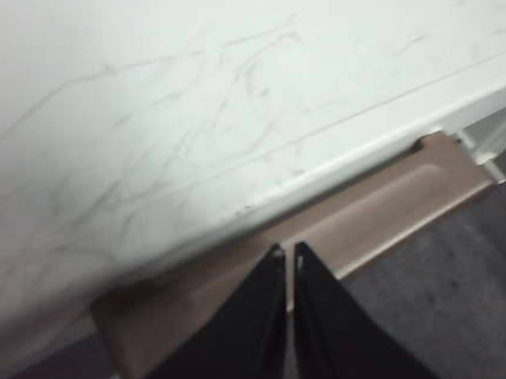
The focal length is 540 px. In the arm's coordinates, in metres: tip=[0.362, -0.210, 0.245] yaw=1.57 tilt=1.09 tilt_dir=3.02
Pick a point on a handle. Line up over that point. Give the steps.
Handle: pixel (377, 220)
Spot straight below the gripper: (283, 256)
Gap right in the image ≈ 0.032 m
Gap up in the image ≈ 0.022 m
Image right, in the arm's axes = (cos(yaw), sin(yaw)) = (cos(1.57), sin(1.57)) = (0.001, 1.000)
Image up, in the arm's axes = (-sin(yaw), cos(yaw)) = (-1.000, 0.001)
Move = gap right · image right + gap up · image up = 0.032 · (0.001, 1.000) + 0.022 · (-1.000, 0.001) = (-0.022, 0.032) m
New position = tip + move = (0.362, -0.210) + (-0.022, 0.032) = (0.340, -0.178) m
Distance to move = √((-0.022)² + 0.032²) = 0.039 m
Lined up already (within 0.02 m)? 0.039 ≥ 0.02, so no
